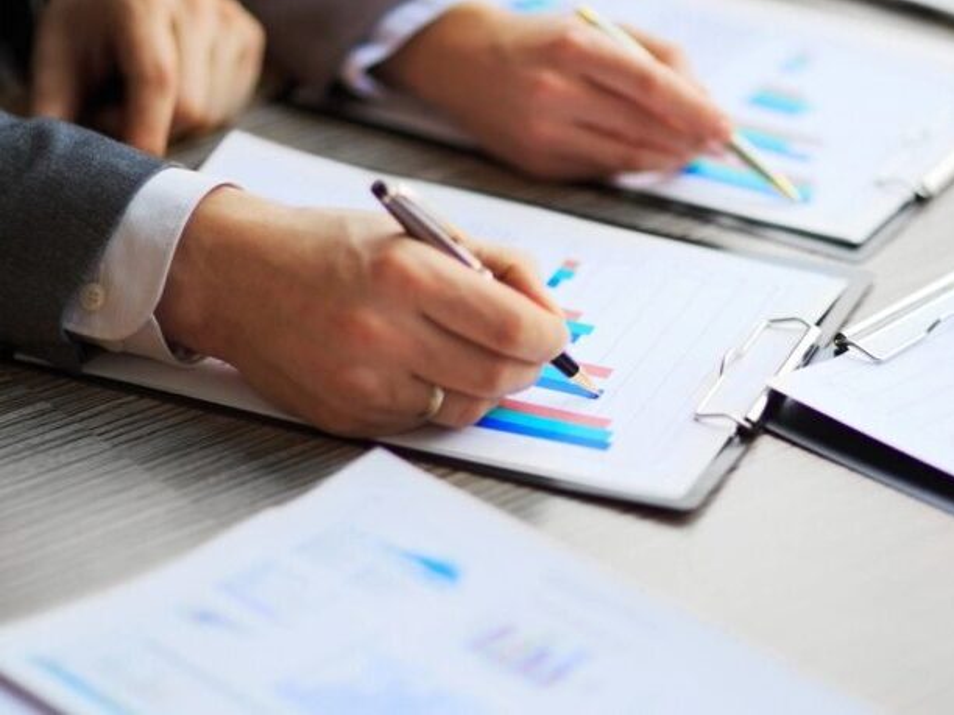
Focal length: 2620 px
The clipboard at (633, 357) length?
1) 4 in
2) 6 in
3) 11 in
3) 11 in
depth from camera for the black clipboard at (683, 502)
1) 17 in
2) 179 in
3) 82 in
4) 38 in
4) 38 in
